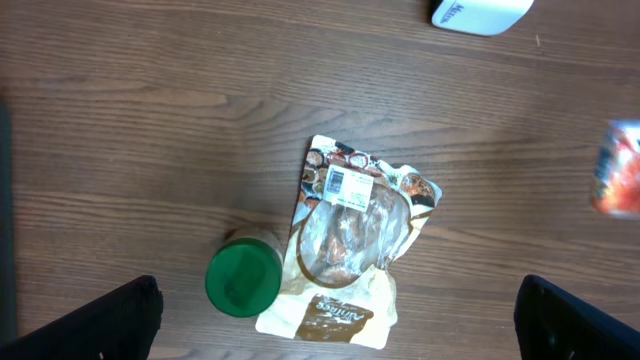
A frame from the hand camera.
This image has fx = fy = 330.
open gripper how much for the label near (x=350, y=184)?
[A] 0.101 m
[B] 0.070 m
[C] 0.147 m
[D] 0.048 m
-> [D]
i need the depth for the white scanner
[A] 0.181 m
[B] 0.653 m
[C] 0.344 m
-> [C]
